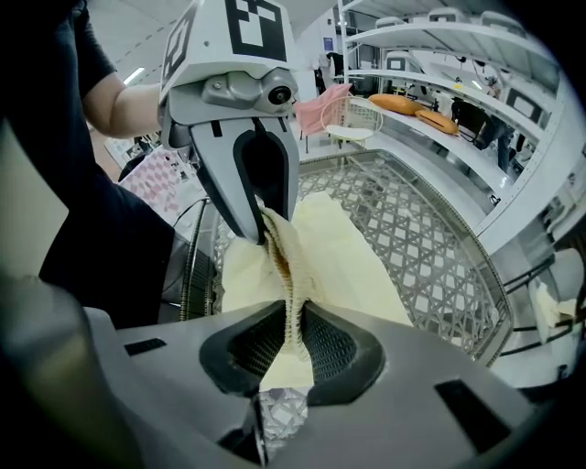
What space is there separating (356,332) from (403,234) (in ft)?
0.840

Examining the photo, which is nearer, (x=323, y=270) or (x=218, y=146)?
(x=218, y=146)

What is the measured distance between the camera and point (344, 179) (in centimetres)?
34.0

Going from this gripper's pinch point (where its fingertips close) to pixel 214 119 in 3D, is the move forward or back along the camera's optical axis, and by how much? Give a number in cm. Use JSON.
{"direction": "back", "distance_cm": 3.8}

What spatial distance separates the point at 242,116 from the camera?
8.2 cm

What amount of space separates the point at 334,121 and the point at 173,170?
197.6 centimetres

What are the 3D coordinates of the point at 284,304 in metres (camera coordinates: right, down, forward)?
(-0.008, 0.057, 0.103)

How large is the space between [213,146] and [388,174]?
42.8 cm

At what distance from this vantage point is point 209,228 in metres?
0.302

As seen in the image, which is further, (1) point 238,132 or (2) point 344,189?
(2) point 344,189

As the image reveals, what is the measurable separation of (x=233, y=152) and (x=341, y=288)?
18.2cm

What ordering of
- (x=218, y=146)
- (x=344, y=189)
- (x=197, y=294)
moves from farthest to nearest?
(x=344, y=189) → (x=197, y=294) → (x=218, y=146)

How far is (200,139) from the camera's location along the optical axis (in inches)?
2.58

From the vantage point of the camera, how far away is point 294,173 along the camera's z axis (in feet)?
0.434

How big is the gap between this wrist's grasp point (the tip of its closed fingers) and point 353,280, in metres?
0.106

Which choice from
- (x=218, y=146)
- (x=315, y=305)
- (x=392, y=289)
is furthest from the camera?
(x=392, y=289)

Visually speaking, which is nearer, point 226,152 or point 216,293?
point 226,152

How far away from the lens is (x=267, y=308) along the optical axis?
95mm

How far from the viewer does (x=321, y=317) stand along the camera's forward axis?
80 mm

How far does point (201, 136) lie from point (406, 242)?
12.57 inches

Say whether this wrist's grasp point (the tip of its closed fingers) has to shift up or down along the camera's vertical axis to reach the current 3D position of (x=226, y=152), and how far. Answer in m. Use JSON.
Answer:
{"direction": "up", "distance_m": 0.107}

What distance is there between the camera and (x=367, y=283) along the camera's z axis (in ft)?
0.536

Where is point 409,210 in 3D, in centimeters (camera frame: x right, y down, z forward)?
(26.2, -5.2, 25.8)

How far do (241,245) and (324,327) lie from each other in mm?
194

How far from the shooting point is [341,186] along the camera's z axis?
0.328 meters

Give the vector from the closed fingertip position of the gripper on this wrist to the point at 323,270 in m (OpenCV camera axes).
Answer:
(0.048, -0.002, 0.078)

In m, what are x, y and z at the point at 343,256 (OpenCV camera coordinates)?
(0.072, 0.034, 0.192)
